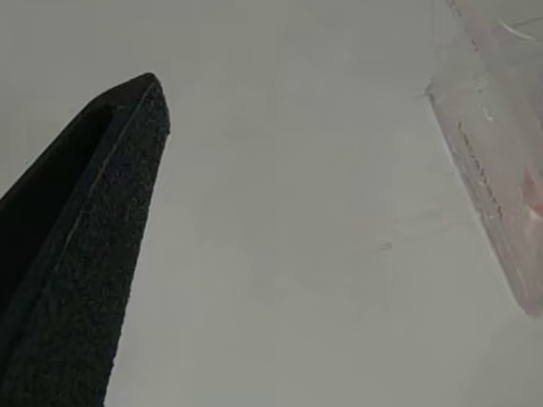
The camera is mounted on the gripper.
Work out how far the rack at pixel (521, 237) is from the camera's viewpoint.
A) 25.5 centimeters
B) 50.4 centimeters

A) 25.5 centimeters

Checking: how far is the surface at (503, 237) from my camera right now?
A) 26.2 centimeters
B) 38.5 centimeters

A) 26.2 centimeters

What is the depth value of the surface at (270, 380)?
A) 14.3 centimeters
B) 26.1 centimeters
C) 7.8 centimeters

B) 26.1 centimeters

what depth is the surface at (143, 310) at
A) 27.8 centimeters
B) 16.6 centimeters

A) 27.8 centimeters

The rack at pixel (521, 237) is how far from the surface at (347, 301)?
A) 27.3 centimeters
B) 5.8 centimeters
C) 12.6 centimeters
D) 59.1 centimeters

B) 5.8 centimeters

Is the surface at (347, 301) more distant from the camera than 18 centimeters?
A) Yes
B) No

A) Yes

